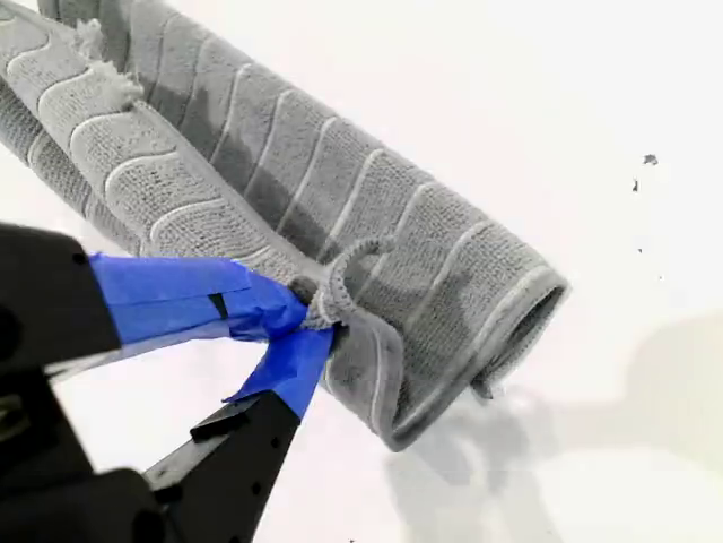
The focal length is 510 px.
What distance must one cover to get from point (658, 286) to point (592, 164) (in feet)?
0.144

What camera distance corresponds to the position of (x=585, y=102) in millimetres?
164

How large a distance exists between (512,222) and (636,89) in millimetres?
55

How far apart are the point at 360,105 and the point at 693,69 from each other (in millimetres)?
113

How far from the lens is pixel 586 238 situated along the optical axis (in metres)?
0.170

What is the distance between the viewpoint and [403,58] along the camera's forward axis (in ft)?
0.635

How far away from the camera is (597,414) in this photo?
177 mm

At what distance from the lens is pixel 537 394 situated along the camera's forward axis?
0.186m

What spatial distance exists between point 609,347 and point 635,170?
58mm

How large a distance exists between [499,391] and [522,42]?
123 mm

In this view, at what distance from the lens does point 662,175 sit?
0.157 meters

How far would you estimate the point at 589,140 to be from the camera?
0.166 metres

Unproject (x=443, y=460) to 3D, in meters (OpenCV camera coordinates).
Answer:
(0.032, 0.077, 0.208)

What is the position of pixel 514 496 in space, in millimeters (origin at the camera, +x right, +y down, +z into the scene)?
(57, 86, 196)

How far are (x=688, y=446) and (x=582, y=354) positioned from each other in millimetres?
42

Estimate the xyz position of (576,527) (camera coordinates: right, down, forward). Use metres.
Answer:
(0.077, 0.093, 0.187)

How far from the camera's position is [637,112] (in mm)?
157

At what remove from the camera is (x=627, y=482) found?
0.574 ft
